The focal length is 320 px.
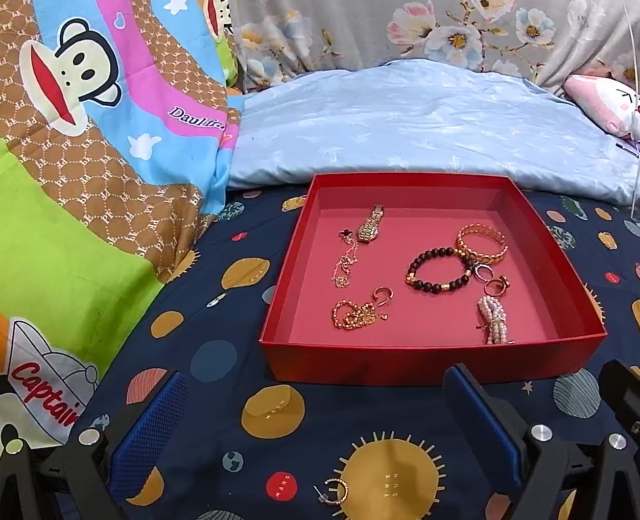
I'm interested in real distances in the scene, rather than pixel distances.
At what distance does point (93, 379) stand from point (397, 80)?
3.537 feet

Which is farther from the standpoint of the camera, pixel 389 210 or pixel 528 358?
pixel 389 210

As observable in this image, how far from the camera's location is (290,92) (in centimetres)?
85.1

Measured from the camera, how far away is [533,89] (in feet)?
2.79

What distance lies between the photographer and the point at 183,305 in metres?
0.29

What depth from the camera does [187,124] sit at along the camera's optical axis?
49.9cm

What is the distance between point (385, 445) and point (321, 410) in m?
0.05

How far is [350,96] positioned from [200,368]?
76.6cm

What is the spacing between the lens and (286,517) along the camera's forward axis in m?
0.14

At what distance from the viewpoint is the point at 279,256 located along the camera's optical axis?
0.33 meters

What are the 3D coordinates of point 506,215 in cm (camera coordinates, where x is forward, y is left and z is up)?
(32.8, -22.4, 5.6)

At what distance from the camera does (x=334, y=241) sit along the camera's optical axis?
0.34 m

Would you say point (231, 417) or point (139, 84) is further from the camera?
point (139, 84)

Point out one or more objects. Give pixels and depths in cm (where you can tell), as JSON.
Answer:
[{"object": "red tray", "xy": [420, 365], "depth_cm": 17.9}, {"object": "colourful monkey-print blanket", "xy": [32, 175]}, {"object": "thin chain", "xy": [345, 264]}, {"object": "small gold hoop earring", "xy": [336, 490]}, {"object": "gold watch", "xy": [372, 225], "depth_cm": 34.1}, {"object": "light blue pillow", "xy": [415, 134], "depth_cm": 49.3}]

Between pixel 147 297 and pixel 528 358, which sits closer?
pixel 528 358

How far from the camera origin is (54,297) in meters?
0.20

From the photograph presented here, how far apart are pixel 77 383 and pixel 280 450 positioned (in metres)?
0.19

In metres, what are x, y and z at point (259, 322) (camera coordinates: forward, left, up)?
(0.264, 0.052, -0.054)
